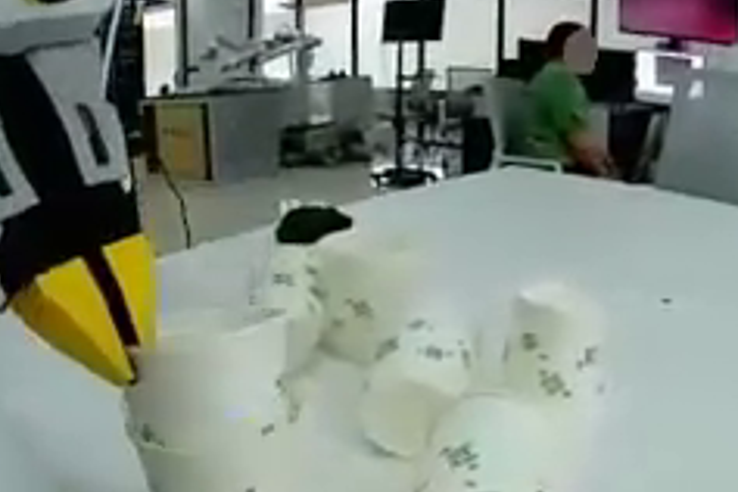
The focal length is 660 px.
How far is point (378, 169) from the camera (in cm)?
522.0
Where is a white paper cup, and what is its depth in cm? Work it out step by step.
Position in the image: (207, 381)
Edges: (138, 378), (281, 378)
Size in pixels = 281 - 138 = 143 px
Physical size ≈ 5.1 cm
Distance from the camera = focal length × physical size / size in pixels = 660 × 5.1 / 143 = 23.5 cm
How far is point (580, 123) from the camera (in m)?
2.535
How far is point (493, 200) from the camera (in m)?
1.018
